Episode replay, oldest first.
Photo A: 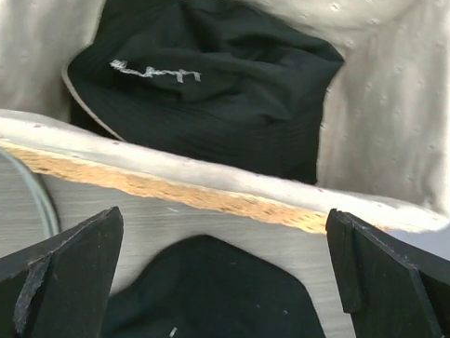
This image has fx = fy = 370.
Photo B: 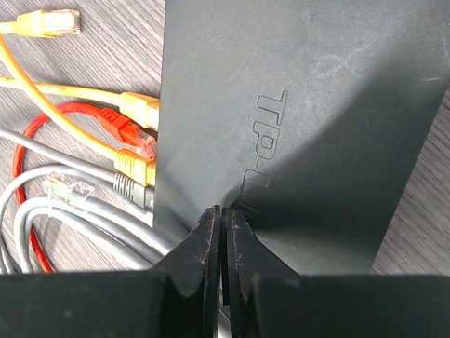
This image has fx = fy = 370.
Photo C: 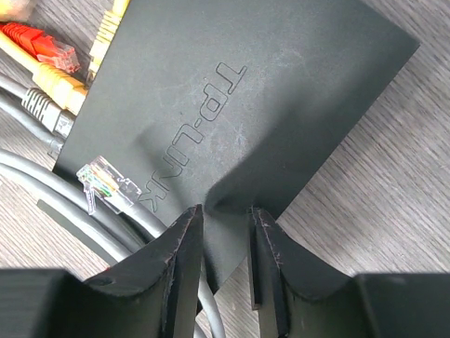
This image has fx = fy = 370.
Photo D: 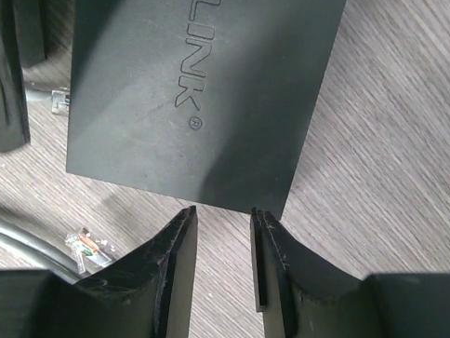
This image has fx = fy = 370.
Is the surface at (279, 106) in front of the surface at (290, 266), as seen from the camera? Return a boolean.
False
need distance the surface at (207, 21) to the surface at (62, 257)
14.8 centimetres.
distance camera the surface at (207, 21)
13.5 centimetres.
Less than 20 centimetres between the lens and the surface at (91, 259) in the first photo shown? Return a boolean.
True
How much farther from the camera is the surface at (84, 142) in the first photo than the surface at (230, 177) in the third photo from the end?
8.4 centimetres.
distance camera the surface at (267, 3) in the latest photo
13.0 centimetres.
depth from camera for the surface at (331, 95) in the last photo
16.7 centimetres.
